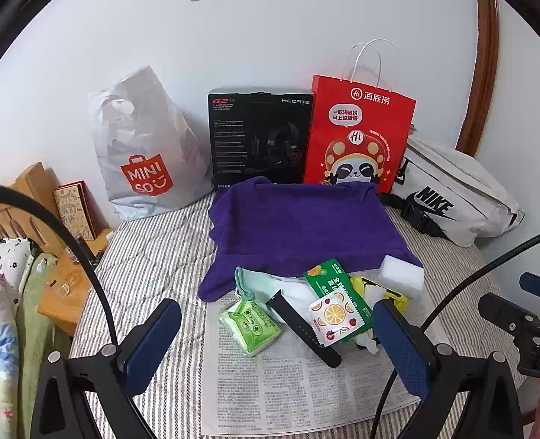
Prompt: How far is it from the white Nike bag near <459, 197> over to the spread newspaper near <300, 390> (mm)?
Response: 507 millimetres

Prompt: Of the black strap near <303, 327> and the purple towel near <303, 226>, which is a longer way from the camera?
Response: the purple towel

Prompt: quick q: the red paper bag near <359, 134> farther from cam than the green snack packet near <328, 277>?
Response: yes

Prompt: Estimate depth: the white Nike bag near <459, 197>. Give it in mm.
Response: 389 millimetres

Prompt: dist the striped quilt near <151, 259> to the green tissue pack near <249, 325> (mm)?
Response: 236 millimetres

